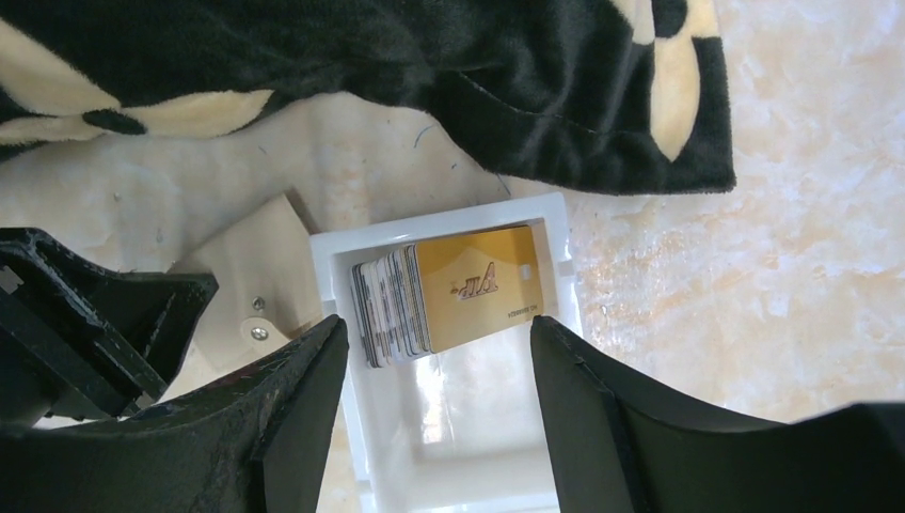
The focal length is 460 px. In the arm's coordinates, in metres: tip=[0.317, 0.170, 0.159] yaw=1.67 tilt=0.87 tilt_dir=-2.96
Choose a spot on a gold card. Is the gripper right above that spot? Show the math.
Gold card: pixel (479, 273)
Going straight down, the gripper lands at: (458, 299)
Error right in the picture ~ 0.009 m
Error up in the picture ~ 0.012 m
Picture right, in the arm's axes = (cos(yaw), sin(yaw)) = (cos(1.67), sin(1.67)) = (-0.099, 0.995)
Picture up, in the arm's axes = (-sin(yaw), cos(yaw)) = (-0.995, -0.099)
Move = error right * picture right + error up * picture up = 0.009 * (-0.099, 0.995) + 0.012 * (-0.995, -0.099) = (-0.013, 0.008) m
Goal = tip + move = (0.317, 0.170) + (-0.013, 0.008) = (0.304, 0.178) m
Distance to move = sqrt((-0.013)**2 + 0.008**2) = 0.015 m
Lined up (within 0.02 m)? 0.015 < 0.02, so yes
